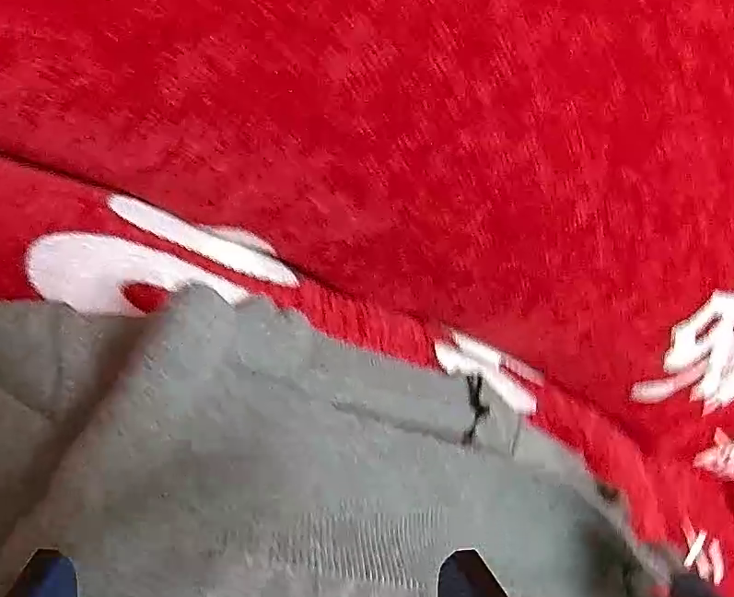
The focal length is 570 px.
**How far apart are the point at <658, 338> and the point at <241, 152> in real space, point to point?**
roughly 28.0 cm

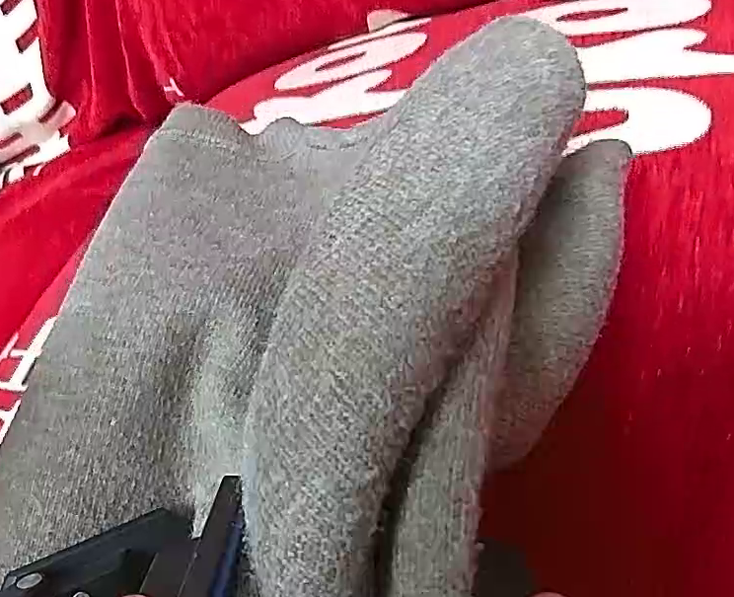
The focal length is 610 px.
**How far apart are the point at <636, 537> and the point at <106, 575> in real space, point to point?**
roughly 13.2 cm

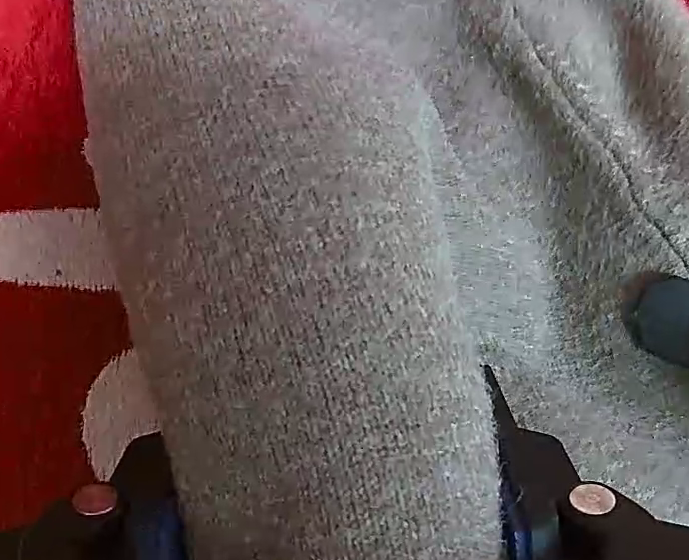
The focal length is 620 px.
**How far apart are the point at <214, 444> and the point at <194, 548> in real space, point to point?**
roughly 1.7 cm

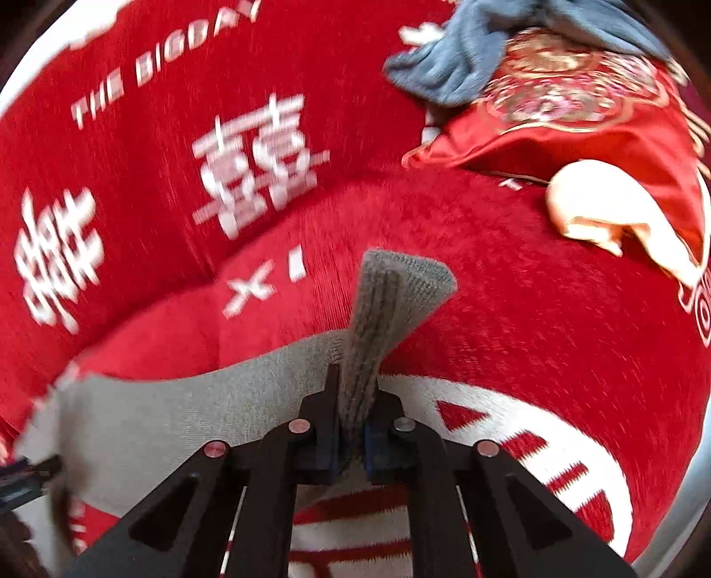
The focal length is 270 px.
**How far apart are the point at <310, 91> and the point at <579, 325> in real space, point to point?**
roughly 36.0 cm

